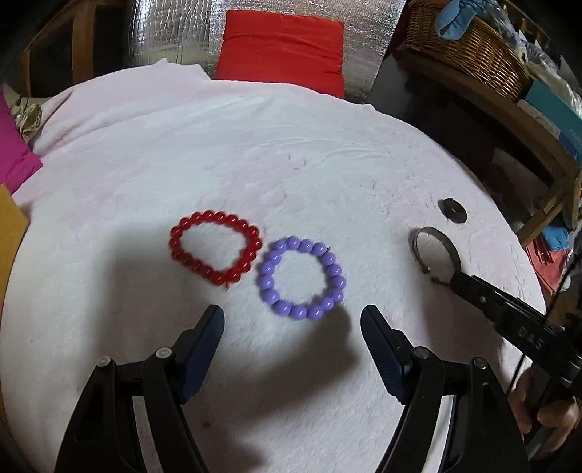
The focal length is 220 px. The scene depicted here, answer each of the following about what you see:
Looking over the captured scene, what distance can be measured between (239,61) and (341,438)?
75.2cm

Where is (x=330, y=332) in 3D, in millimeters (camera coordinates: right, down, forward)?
(24, 49, 126)

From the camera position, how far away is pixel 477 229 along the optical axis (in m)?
0.249

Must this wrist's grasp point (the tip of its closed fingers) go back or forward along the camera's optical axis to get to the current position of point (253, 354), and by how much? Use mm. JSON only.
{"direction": "back", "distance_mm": 19}

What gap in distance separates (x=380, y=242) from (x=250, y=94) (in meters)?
0.391

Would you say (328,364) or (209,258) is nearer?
(328,364)

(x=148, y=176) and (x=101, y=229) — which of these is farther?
(x=148, y=176)

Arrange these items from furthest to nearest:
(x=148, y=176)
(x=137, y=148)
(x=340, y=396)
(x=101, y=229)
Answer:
(x=137, y=148)
(x=148, y=176)
(x=101, y=229)
(x=340, y=396)

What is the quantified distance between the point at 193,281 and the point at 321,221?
0.347 feet

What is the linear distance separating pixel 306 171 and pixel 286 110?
19.5 centimetres

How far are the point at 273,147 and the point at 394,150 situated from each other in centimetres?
21.4

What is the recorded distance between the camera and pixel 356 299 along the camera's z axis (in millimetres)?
141

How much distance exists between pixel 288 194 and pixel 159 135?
0.201 metres

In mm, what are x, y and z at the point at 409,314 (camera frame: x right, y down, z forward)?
(87, 47, 141)

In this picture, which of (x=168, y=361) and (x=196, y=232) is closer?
(x=168, y=361)

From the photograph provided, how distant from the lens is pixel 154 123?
0.836 feet

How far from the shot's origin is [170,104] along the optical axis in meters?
0.293

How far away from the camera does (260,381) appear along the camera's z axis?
0.338 ft

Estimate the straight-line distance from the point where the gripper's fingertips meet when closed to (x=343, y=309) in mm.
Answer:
34

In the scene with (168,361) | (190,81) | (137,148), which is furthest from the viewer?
(190,81)

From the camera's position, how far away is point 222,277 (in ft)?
0.429

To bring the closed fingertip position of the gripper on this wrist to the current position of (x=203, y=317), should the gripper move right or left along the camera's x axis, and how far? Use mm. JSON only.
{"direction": "left", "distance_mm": 41}

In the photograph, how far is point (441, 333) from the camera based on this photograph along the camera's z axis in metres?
0.136

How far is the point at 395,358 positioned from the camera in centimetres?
7.1

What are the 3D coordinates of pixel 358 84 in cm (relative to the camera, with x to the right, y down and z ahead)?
(27.8, -67.3, 69.9)

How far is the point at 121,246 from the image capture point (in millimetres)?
131

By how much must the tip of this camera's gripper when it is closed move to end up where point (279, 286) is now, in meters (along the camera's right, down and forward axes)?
(-0.007, -0.012, 0.007)
